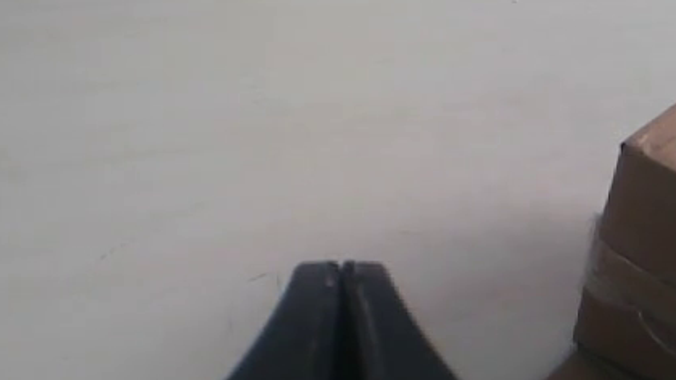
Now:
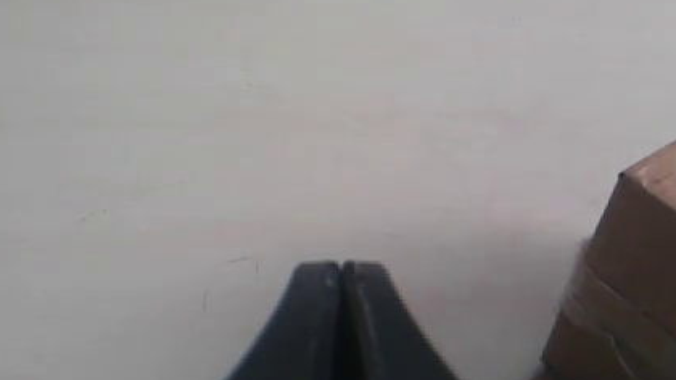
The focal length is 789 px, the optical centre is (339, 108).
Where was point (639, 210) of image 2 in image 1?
[644, 178]
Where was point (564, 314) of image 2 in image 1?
[587, 292]
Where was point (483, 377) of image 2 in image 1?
[514, 363]
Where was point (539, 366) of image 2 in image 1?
[571, 346]
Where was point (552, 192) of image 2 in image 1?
[569, 170]
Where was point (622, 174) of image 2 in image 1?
[623, 144]
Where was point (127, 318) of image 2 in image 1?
[156, 348]
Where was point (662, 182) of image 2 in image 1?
[664, 147]
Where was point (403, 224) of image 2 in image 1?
[420, 221]
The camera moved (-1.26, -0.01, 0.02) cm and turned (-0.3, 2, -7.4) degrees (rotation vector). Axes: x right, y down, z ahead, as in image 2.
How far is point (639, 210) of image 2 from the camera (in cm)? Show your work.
Match in image 1: (644, 178)
Lens distortion: small
With the camera's turn undone = (644, 178) rotated by (0.3, -2, 7.4) degrees = (602, 209)
Disparity in x = 602 - 639 = -37 px
Pixels from centre = 602 - 339 = 263 px
Depth = (focal length * move right - pixels from centre * move ahead) / disparity = (789 * (-1.26) - 263 * 0.02) / (-37) = (-994.14 - 5.26) / (-37) = -999.4 / (-37) = 27.0 cm
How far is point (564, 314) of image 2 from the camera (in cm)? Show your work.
Match in image 1: (587, 292)
Lens distortion: small
With the camera's turn undone = (587, 292) rotated by (0.3, -2, 7.4) degrees = (532, 314)
Disparity in x = 532 - 564 = -32 px
Pixels from centre = 532 - 339 = 193 px
Depth = (focal length * move right - pixels from centre * move ahead) / disparity = (789 * (-1.26) - 193 * 0.02) / (-32) = (-994.14 - 3.86) / (-32) = -998 / (-32) = 31.2 cm
